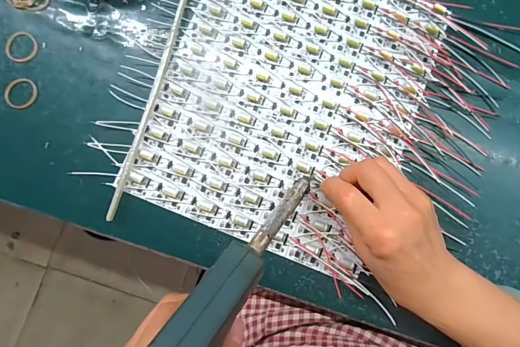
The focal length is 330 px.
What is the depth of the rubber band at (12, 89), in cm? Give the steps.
Opposite edges: (3, 94), (38, 94)
Actual size ≈ 3.4 cm
Apparent size = 38 - 3 = 35 px
Depth = focal length · actual size / apparent size = 330 · 3.4 / 35 = 32.1 cm
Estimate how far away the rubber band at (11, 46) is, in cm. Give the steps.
Opposite edges: (4, 47), (39, 47)
Actual size ≈ 3.4 cm
Apparent size = 39 - 4 = 35 px
Depth = focal length · actual size / apparent size = 330 · 3.4 / 35 = 32.1 cm
